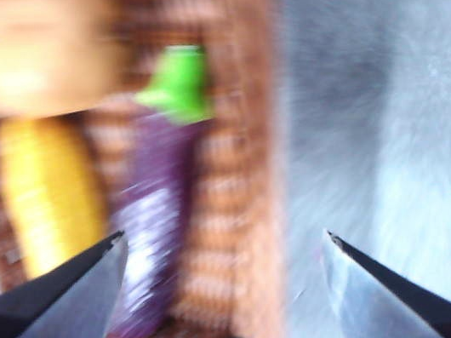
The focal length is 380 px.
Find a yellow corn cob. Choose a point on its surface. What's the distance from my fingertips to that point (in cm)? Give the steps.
Where the fingertips would meet: pixel (231, 240), depth ~ 13.4 cm
Yellow corn cob: pixel (55, 208), depth ~ 20.6 cm
Ahead = object depth - fingertip depth = 20.6 - 13.4 = 7.2 cm
Right of the fingertips ~ -9.4 cm
Down from the fingertips ~ -0.4 cm
Straight-line distance = sqrt(ahead**2 + right**2 + down**2) = sqrt(7.2**2 + (-9.4)**2 + (-0.4)**2) = 11.8 cm
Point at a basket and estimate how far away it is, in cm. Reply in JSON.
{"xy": [212, 5], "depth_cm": 16.3}
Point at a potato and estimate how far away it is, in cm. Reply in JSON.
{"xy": [40, 53], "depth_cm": 14.4}
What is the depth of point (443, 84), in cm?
14.2
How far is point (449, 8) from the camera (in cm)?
13.2
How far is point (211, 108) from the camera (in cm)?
18.0
